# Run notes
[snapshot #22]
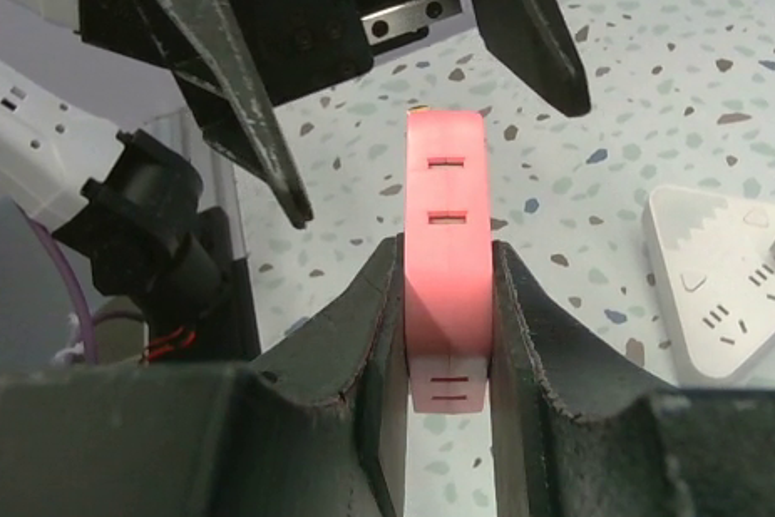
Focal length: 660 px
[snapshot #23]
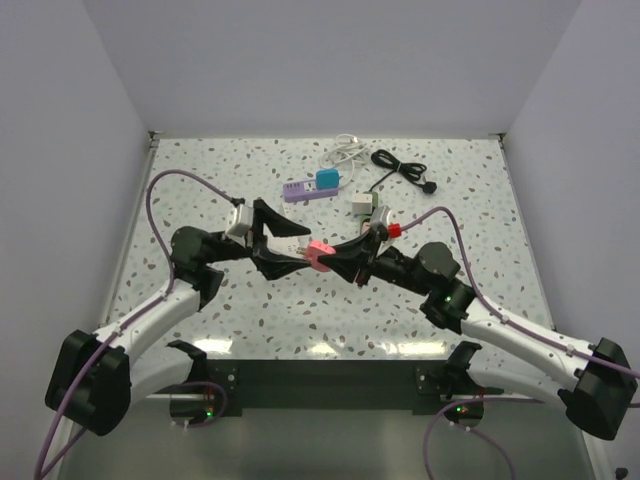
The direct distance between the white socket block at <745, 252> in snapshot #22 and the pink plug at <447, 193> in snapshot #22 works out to 336 mm.
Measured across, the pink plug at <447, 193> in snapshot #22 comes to 16 mm.
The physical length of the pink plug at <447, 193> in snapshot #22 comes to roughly 62 mm.
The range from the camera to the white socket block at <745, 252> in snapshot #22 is 407 mm.
